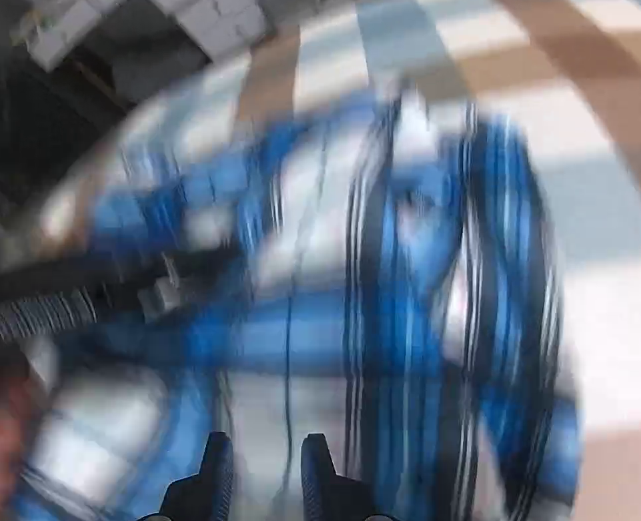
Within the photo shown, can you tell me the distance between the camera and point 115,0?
1205mm

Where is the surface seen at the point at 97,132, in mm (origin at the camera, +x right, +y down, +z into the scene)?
(-1035, -668, 1722)

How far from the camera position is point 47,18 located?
1174 millimetres

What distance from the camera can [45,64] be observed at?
53.38 inches

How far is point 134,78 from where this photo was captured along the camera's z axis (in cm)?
159.7

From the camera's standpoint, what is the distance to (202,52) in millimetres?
1542

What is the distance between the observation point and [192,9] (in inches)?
51.67

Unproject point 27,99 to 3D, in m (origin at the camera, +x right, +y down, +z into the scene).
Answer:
(-1.305, -0.839, 1.467)

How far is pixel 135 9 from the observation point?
1442 mm

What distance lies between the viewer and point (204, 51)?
148.9cm

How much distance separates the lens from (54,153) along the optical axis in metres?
1.783
